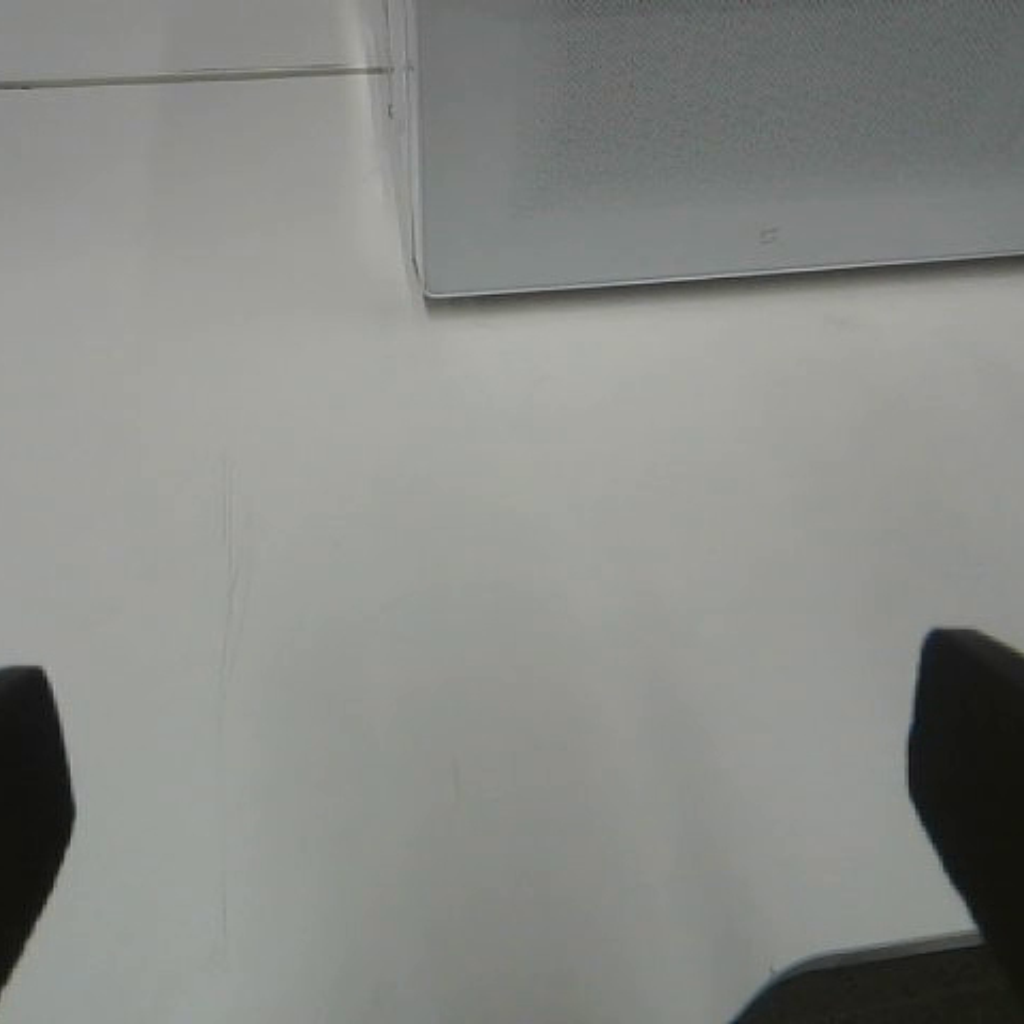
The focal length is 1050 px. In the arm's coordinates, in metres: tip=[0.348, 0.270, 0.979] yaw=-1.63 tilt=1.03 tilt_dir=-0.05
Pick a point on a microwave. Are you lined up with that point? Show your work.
Microwave: pixel (777, 150)
Where the gripper would land, going straight down: below the image
Error right in the image ≈ 0.135 m
Error up in the image ≈ 0.372 m
Image right, in the arm's axes = (cos(yaw), sin(yaw)) = (cos(-1.63), sin(-1.63)) = (-0.059, -0.998)
Image up, in the arm's axes = (-sin(yaw), cos(yaw)) = (0.998, -0.059)
Move = error right × image right + error up × image up = 0.135 × (-0.059, -0.998) + 0.372 × (0.998, -0.059) = (0.363, -0.157) m
Target = tip + move = (0.348, 0.270) + (0.363, -0.157) = (0.711, 0.113) m
Distance to move = √(0.363² + (-0.157)²) = 0.395 m
Lined up (within 0.02 m)? 0.395 ≥ 0.02, so no
